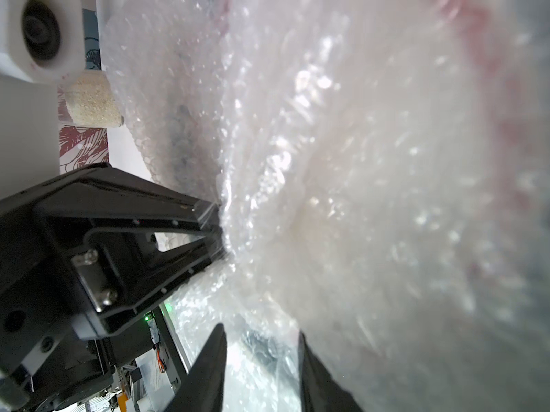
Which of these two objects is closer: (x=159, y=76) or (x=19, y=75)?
(x=19, y=75)

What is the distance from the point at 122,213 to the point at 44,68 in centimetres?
5.4

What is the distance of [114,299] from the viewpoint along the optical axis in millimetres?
100

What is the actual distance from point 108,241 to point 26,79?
0.062 meters

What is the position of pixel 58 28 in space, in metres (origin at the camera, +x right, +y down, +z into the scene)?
(-0.079, -0.060, 0.079)

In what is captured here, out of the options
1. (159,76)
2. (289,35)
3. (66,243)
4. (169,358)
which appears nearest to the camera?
(289,35)

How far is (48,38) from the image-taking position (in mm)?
77

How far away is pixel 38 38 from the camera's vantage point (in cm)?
7.4

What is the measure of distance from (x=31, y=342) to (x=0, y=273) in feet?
0.100

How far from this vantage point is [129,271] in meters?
0.106

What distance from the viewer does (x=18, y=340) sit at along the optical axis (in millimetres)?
78

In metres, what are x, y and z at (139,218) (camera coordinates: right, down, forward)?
(-0.056, 0.005, 0.092)

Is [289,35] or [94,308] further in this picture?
[94,308]

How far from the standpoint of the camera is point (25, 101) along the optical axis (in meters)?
0.087

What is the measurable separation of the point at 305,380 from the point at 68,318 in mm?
105

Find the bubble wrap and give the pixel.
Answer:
(362, 178)

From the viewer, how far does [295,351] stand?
107 millimetres

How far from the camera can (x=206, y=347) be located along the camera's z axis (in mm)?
78
